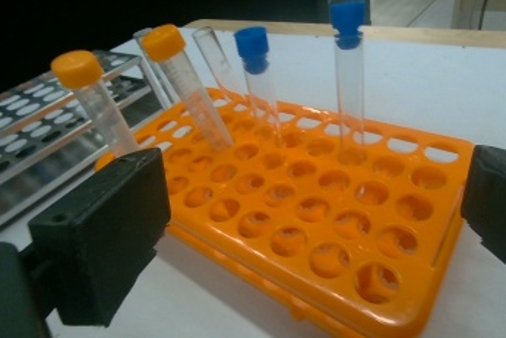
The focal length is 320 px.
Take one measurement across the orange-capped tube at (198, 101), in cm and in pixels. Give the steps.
Real size ≈ 8.2 cm
Edges: (155, 30), (225, 146)
Size in pixels = √((225 - 155)² + (146 - 30)²) = 135 px
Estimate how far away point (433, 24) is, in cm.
210.5
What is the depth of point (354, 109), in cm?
17.7
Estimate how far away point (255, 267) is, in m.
0.153
